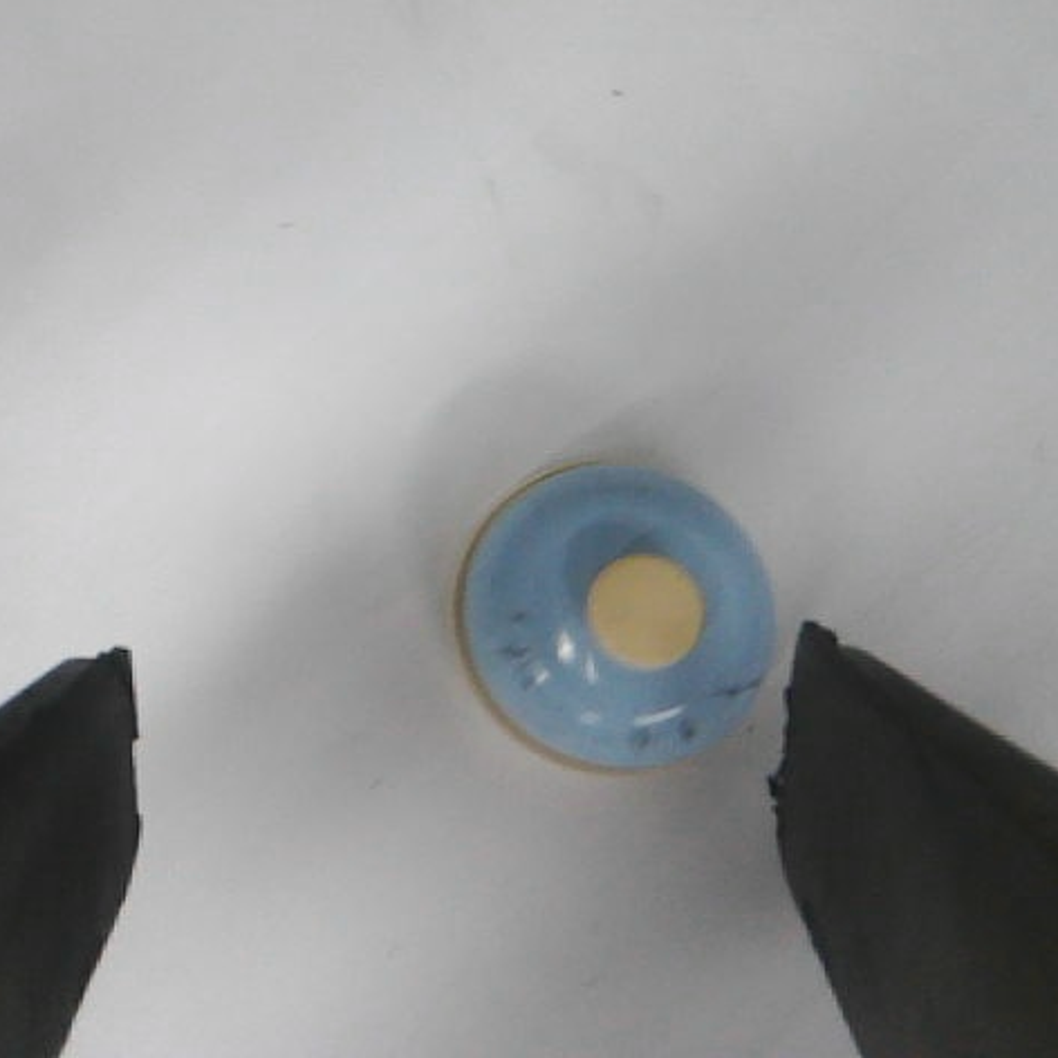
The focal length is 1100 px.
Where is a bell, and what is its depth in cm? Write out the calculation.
Position in the image: (617, 617)
Edge pixels: (458, 616), (772, 616)
Apparent size = 772 − 458 = 314 px
Real size ≈ 5.6 cm
Depth = focal length × real size ÷ apparent size = 1100 × 5.6 ÷ 314 = 19.6 cm
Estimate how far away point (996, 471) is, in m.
0.229
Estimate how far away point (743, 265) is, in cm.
23.3
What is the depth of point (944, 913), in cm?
8.2
